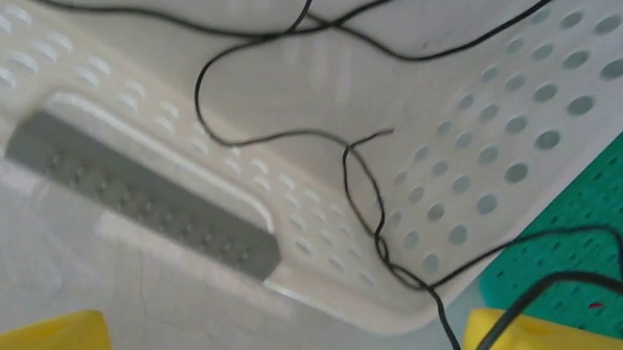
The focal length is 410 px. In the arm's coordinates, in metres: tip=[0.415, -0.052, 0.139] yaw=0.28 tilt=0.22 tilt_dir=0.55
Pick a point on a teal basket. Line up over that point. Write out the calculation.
Teal basket: pixel (592, 200)
Spot straight below the gripper: (261, 251)
Error right in the picture ≈ 0.199 m
Error up in the picture ≈ -0.035 m, after correcting for the viewing angle (in raw pixels, the point is above the landing spot)
Picture right, in the arm's axes = (cos(yaw), sin(yaw)) = (cos(0.28), sin(0.28)) = (0.961, 0.276)
Picture up, in the arm's axes = (-sin(yaw), cos(yaw)) = (-0.276, 0.961)
Move = error right × picture right + error up × picture up = 0.199 × (0.961, 0.276) + (-0.035) × (-0.276, 0.961) = (0.201, 0.021) m
Goal = tip + move = (0.415, -0.052) + (0.201, 0.021) = (0.616, -0.031) m
Distance to move = √(0.201² + 0.021²) = 0.202 m
Lined up before the move (within 0.02 m)? 0.202 ≥ 0.02, so no
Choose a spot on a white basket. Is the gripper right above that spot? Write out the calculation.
White basket: pixel (499, 122)
Spot straight below the gripper: (261, 251)
Error right in the picture ≈ 0.100 m
Error up in the picture ≈ 0.024 m
Picture right, in the arm's axes = (cos(yaw), sin(yaw)) = (cos(0.28), sin(0.28)) = (0.961, 0.276)
Picture up, in the arm's axes = (-sin(yaw), cos(yaw)) = (-0.276, 0.961)
Move = error right × picture right + error up × picture up = 0.100 × (0.961, 0.276) + 0.024 × (-0.276, 0.961) = (0.089, 0.051) m
Goal = tip + move = (0.415, -0.052) + (0.089, 0.051) = (0.504, -0.001) m
Distance to move = √(0.089² + 0.051²) = 0.103 m
Lined up (within 0.02 m)? 0.103 ≥ 0.02, so no
